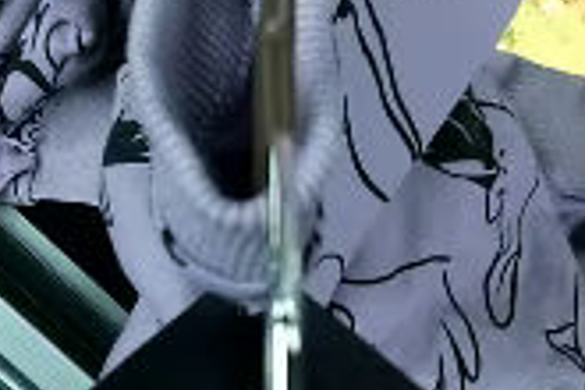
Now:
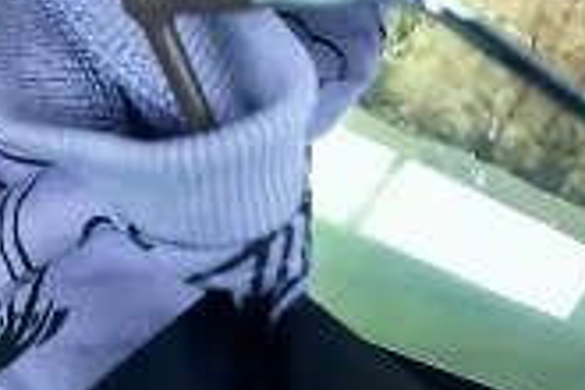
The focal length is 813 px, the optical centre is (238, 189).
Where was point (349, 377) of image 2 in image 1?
on the gripper
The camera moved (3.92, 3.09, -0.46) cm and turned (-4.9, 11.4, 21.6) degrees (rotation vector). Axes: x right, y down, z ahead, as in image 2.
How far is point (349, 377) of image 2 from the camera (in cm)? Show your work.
Match in image 1: it moves with the camera, so can't triangulate
Estimated depth ≈ 14.6 cm
